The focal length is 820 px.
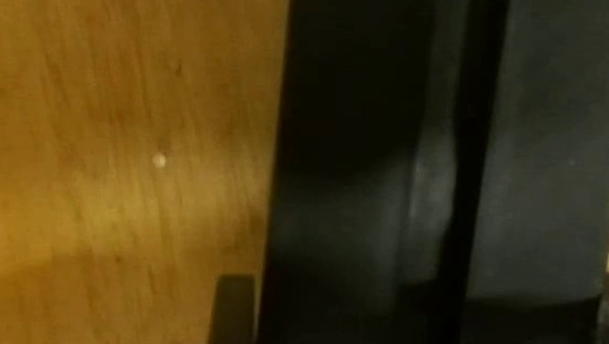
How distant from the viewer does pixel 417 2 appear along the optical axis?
14.4 centimetres

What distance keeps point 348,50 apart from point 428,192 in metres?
0.032

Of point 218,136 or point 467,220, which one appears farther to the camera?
point 218,136

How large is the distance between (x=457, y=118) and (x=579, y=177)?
0.080 ft

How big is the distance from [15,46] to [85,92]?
0.057ft

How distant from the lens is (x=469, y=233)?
153mm

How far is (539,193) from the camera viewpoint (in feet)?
0.495

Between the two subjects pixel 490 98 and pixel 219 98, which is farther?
pixel 219 98

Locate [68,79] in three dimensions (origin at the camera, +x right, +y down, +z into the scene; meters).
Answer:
(-0.050, -0.020, 0.172)

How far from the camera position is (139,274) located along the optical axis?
0.179 meters

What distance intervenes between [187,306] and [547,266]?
0.077 metres

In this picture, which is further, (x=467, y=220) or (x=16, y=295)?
(x=16, y=295)

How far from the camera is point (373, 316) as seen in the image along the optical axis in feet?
0.506

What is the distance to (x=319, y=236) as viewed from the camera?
0.494 feet

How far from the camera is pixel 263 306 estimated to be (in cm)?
15.2

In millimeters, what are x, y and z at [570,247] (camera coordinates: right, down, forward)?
(49, 14, 153)

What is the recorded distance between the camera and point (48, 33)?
17.1 centimetres

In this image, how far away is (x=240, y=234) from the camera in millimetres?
178

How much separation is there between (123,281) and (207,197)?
0.027m

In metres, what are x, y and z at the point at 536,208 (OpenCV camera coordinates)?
(0.042, 0.007, 0.151)

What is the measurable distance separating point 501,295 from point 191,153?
7.0 cm
